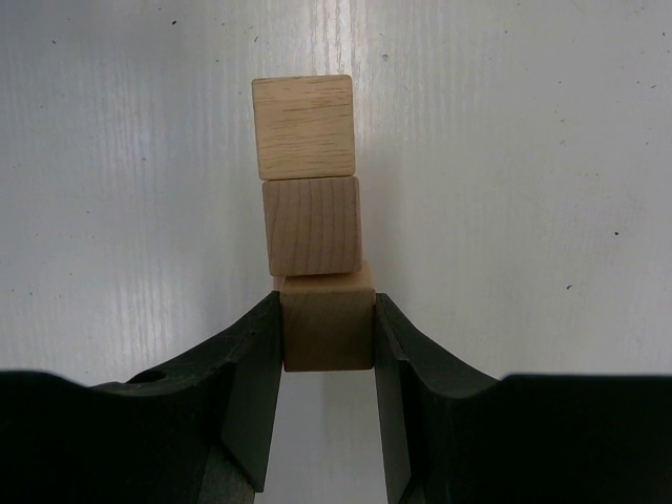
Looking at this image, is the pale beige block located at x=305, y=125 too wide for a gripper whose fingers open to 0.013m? Yes.
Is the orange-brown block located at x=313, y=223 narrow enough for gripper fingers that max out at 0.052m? Yes.
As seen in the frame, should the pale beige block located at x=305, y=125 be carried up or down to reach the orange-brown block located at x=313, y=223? down
